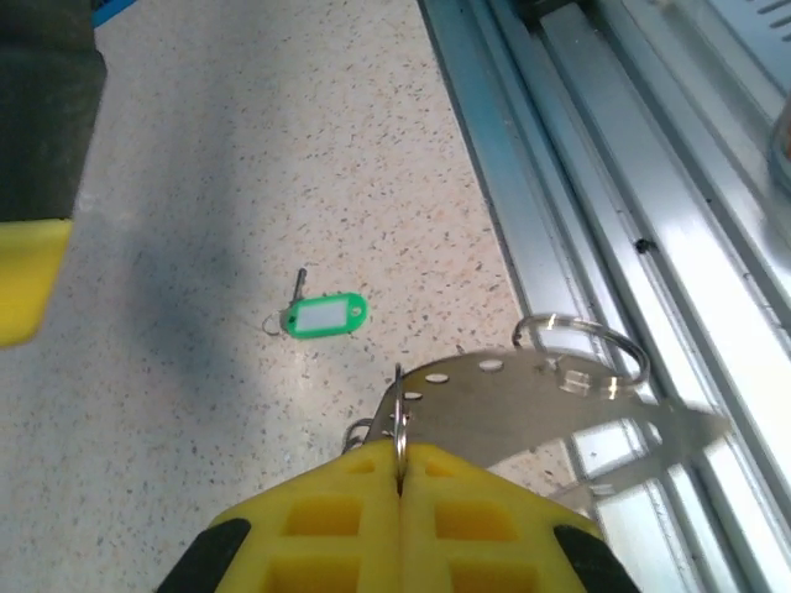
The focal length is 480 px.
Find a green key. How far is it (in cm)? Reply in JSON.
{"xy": [324, 315], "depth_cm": 26.0}
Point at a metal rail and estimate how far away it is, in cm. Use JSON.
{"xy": [593, 185], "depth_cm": 22.8}
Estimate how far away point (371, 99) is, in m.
0.315
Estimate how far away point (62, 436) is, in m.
0.312
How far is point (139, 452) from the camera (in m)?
0.279
